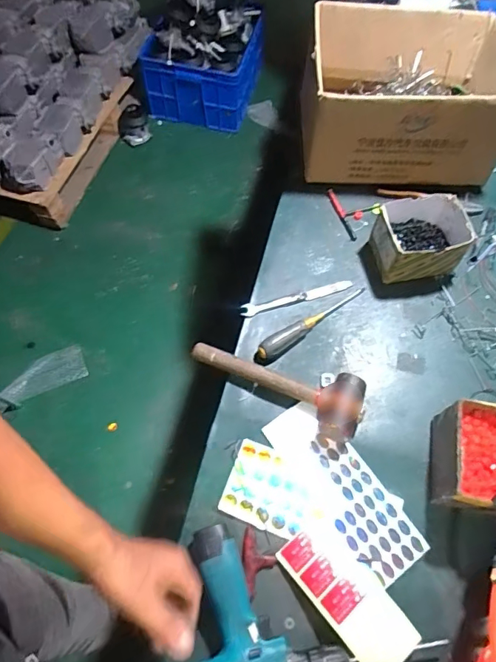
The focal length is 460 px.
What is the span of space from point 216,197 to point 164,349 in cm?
70.3

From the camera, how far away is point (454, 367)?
2.502 ft

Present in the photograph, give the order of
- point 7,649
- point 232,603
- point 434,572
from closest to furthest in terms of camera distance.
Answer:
point 7,649
point 232,603
point 434,572

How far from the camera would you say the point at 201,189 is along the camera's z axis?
1.881 meters

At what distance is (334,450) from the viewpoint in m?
0.691

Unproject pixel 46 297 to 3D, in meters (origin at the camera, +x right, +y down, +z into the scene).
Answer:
(-0.697, -0.116, 1.596)

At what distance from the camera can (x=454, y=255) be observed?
2.568 feet

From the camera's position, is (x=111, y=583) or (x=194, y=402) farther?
(x=194, y=402)

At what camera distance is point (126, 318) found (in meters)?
1.595

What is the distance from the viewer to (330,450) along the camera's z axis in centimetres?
69.1

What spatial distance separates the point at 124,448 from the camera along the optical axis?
1.386m

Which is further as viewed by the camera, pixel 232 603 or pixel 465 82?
pixel 465 82

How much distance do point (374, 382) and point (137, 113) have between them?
1.728 m

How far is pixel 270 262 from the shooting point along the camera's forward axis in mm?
847

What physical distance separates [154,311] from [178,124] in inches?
38.39

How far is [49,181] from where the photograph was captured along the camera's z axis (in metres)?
1.681

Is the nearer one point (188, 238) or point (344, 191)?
point (344, 191)

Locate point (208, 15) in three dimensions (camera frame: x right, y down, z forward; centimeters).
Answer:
(-14.5, -117.4, 167.4)

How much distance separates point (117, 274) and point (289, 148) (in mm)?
857

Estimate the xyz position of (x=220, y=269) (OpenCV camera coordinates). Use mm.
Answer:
(-99, -223, 1656)

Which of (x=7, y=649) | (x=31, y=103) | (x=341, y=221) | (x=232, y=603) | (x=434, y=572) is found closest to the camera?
(x=7, y=649)

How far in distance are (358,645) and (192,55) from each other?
196.8 cm

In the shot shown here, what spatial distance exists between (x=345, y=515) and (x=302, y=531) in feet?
0.213
